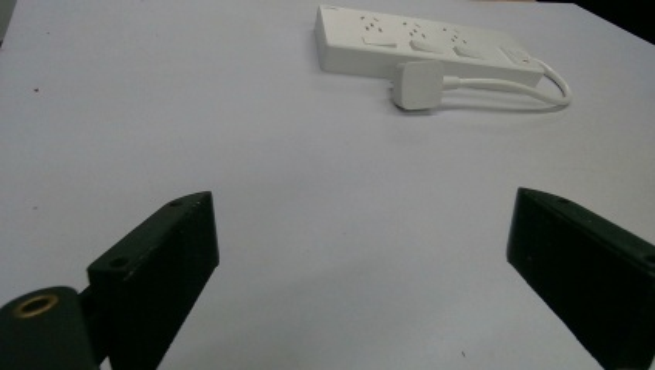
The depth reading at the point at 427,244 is one hundred eighty-five millimetres.
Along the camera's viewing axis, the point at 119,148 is one hundred ninety-four millimetres out.
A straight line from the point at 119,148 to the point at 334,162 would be one hundred twenty-eight millimetres long.
